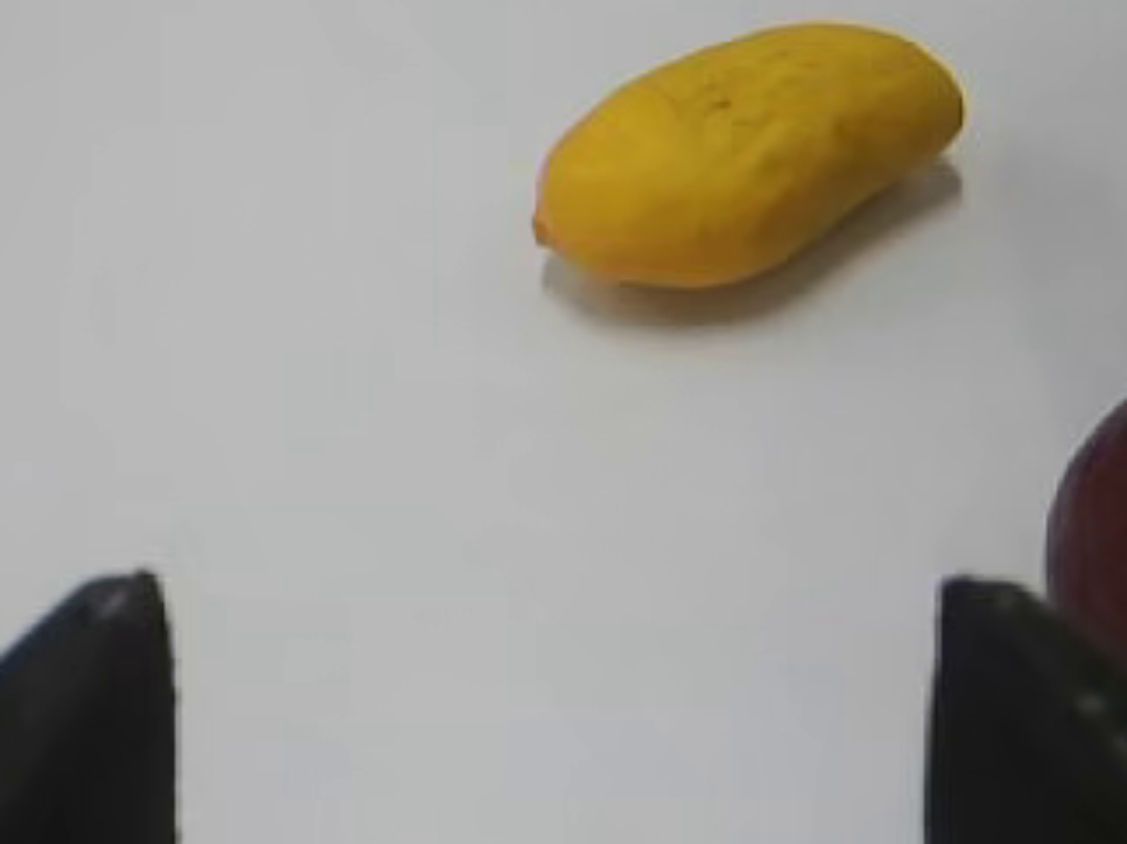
> If the mango slid sideways at a constant speed, which way, right or left, would get it out of the photo sooner?
Right
> Suppose you stand behind the camera facing the same way. Which shoulder, left or right, is the mango farther from?
Left
